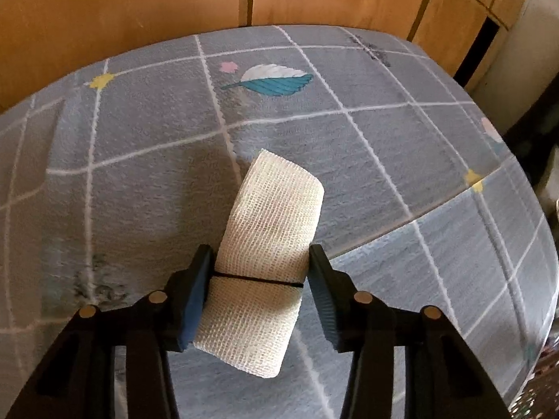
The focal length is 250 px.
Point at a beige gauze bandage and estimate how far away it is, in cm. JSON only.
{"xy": [248, 321], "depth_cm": 9.1}
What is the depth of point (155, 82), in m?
0.20
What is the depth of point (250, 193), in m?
0.12
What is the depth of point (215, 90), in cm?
19.6
